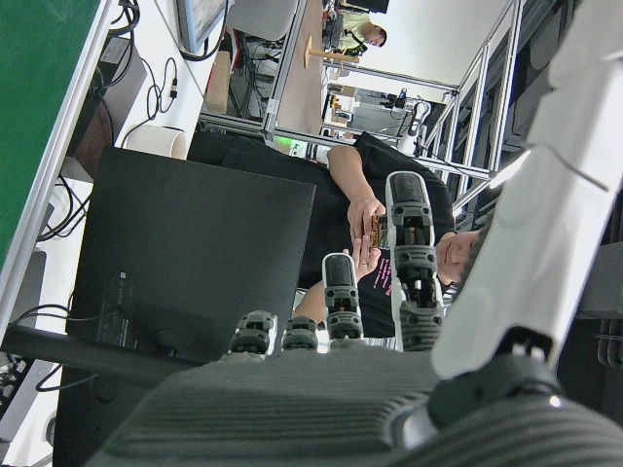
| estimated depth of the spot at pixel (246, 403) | 8.6cm |
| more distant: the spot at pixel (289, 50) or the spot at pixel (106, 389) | the spot at pixel (289, 50) |
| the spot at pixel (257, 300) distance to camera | 62.9cm |
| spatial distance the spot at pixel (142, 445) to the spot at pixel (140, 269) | 60.3cm |
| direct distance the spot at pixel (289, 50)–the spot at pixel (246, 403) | 249.9cm |
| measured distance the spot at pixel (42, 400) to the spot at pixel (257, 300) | 51.1cm |
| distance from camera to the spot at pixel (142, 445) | 7.9cm |
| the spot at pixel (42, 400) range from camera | 82.7cm |
